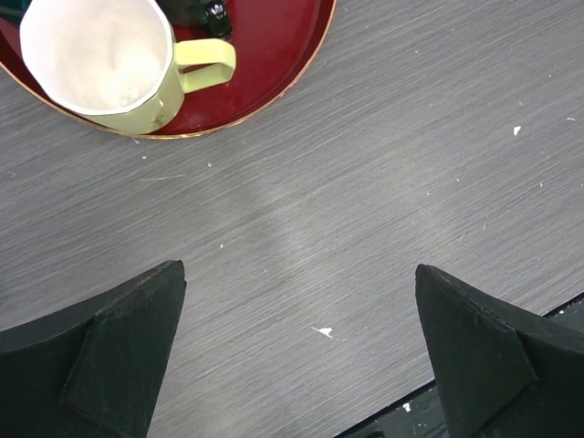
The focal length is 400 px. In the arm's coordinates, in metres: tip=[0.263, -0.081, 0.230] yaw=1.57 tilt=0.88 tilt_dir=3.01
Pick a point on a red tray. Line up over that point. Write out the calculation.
Red tray: pixel (280, 26)
Going straight down, the gripper lands at: (264, 240)
Gap right in the image ~ 0.013 m
Gap up in the image ~ 0.191 m
Image right, in the arm's axes = (cos(yaw), sin(yaw)) = (cos(1.57), sin(1.57)) = (0.001, 1.000)
Image up, in the arm's axes = (-sin(yaw), cos(yaw)) = (-1.000, 0.001)
Move = gap right * image right + gap up * image up = 0.013 * (0.001, 1.000) + 0.191 * (-1.000, 0.001) = (-0.191, 0.013) m
New position = tip + move = (0.263, -0.081) + (-0.191, 0.013) = (0.072, -0.068) m
Length of the move = sqrt((-0.191)**2 + 0.013**2) = 0.191 m
Lined up already (within 0.02 m)? 0.191 >= 0.02, so no
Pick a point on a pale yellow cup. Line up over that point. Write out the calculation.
Pale yellow cup: pixel (105, 58)
Going straight down, the gripper lands at: (264, 240)
Gap right in the image ~ -0.115 m
Gap up in the image ~ 0.130 m
Image right, in the arm's axes = (cos(yaw), sin(yaw)) = (cos(1.57), sin(1.57)) = (0.001, 1.000)
Image up, in the arm's axes = (-sin(yaw), cos(yaw)) = (-1.000, 0.001)
Move = gap right * image right + gap up * image up = -0.115 * (0.001, 1.000) + 0.130 * (-1.000, 0.001) = (-0.130, -0.115) m
New position = tip + move = (0.263, -0.081) + (-0.130, -0.115) = (0.133, -0.196) m
Length of the move = sqrt((-0.130)**2 + (-0.115)**2) = 0.174 m
Lined up already (within 0.02 m)? 0.174 >= 0.02, so no
